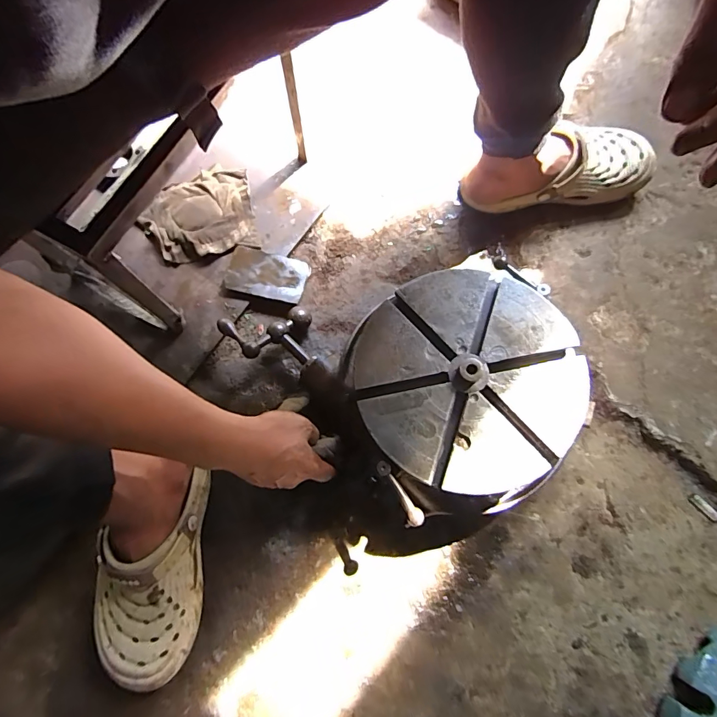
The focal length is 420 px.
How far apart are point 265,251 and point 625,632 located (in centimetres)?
68.7

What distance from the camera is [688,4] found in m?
0.77

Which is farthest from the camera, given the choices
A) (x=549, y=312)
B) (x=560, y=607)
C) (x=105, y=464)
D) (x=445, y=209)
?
(x=445, y=209)

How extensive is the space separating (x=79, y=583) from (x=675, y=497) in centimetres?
77.7

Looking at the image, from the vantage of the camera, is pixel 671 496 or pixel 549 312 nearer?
pixel 549 312

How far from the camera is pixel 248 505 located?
0.55 meters

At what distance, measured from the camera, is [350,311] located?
0.61 metres

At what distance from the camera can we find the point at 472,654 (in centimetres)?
50.5

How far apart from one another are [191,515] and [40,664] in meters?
0.27

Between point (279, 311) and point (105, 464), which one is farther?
point (279, 311)

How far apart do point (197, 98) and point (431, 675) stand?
2.081ft

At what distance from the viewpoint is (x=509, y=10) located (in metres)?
0.35

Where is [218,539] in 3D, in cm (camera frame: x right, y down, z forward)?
(-17.7, 23.0, 53.0)

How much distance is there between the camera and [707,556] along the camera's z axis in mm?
535

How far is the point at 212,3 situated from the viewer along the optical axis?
302 millimetres

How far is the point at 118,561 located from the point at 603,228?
766mm

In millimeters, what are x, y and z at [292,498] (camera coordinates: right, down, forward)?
(-87, 184, 552)

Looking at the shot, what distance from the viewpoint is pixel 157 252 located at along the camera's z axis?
0.62 meters

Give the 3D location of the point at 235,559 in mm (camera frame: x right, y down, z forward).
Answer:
(-155, 252, 524)

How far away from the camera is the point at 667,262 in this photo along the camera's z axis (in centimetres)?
60.8

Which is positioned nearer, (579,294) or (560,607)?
(560,607)

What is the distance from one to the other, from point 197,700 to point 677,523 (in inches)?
25.00

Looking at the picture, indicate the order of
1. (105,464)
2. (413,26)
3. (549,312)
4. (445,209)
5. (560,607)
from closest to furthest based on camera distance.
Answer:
(105,464) < (549,312) < (560,607) < (445,209) < (413,26)
